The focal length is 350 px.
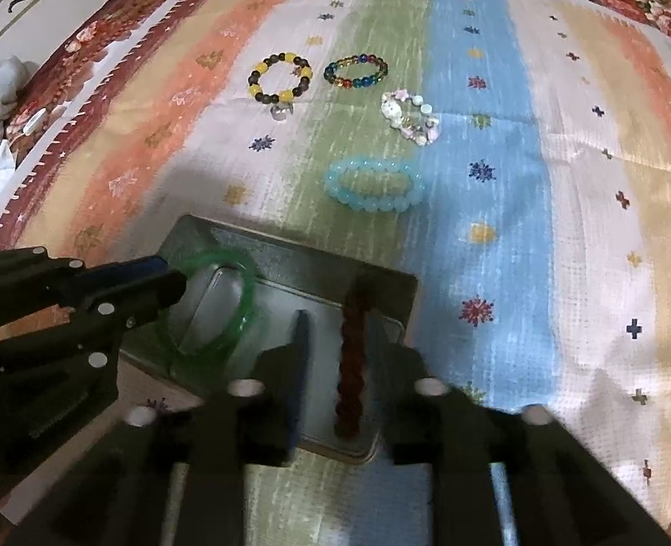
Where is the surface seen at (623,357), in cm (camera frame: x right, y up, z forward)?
(20.9, -6.9, 18.4)

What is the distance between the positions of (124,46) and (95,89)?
0.417 feet

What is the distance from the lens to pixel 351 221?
25.2cm

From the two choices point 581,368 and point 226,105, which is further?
point 226,105

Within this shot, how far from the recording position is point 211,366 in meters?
0.21

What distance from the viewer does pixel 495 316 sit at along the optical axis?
21.0 centimetres

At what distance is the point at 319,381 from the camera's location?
20.3 cm

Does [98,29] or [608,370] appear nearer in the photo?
[608,370]

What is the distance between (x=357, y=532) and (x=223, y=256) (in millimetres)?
192

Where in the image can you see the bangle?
(238, 325)

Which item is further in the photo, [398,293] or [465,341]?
[465,341]

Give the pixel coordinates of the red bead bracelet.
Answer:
(353, 371)

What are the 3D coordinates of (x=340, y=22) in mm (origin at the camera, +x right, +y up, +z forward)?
(5, 318, 363)

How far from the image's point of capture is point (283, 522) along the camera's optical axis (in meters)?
0.17

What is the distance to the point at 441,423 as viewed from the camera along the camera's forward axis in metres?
0.07

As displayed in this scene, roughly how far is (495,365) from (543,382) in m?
0.04

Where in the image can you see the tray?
(283, 269)

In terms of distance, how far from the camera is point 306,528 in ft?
0.55

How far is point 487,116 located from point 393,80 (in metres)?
0.10

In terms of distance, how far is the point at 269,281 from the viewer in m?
0.23
